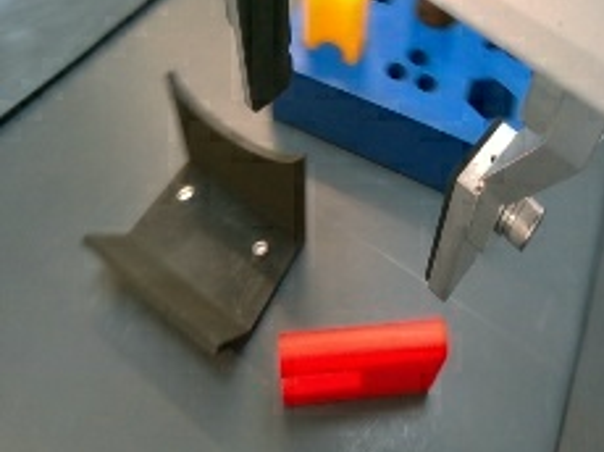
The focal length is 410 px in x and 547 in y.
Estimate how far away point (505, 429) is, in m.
0.273
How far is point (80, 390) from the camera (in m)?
0.273
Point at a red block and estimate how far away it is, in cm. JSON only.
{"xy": [395, 358], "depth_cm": 24.1}
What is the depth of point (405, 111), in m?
0.330
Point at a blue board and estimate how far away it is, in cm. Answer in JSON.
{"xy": [418, 95], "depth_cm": 33.8}
